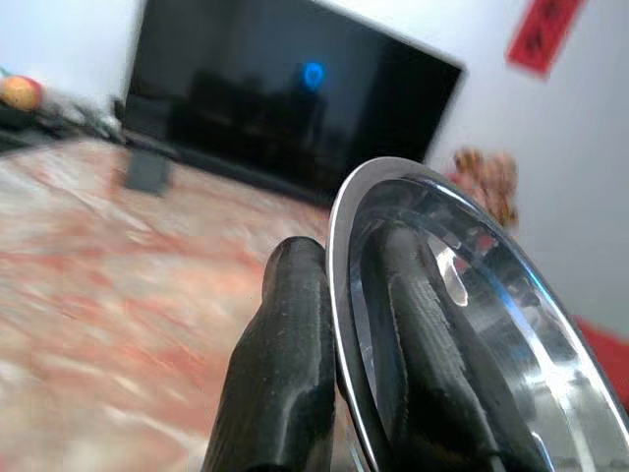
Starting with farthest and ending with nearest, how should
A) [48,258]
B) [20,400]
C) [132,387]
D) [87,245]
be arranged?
[87,245] > [48,258] > [132,387] > [20,400]

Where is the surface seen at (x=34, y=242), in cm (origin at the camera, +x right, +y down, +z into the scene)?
(-27.0, 0.6, 37.8)

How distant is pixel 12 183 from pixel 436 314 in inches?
22.31

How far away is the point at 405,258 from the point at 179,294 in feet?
1.129

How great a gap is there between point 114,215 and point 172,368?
0.271m

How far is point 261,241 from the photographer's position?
586mm

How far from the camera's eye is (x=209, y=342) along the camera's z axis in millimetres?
335

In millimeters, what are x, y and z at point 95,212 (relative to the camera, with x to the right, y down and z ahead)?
(-268, -28, 478)

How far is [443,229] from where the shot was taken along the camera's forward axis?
17.8 centimetres

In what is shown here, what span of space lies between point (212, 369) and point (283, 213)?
1.528 feet

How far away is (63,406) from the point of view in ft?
0.771

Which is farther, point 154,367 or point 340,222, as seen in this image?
point 154,367

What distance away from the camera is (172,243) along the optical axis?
0.477 m

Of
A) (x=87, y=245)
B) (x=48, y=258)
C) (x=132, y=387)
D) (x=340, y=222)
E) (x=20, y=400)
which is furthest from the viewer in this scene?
(x=87, y=245)

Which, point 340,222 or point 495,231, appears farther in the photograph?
point 495,231

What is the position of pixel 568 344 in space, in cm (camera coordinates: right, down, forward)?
(10.8, 4.7, 17.1)

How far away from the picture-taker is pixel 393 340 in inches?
2.59

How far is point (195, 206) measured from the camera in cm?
61.7

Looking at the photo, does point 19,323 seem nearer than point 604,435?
No

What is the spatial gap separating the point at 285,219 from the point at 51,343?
1.569ft

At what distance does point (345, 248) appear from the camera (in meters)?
0.090

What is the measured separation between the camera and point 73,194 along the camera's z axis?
50.6 cm

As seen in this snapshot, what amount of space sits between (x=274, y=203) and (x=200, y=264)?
0.359 meters
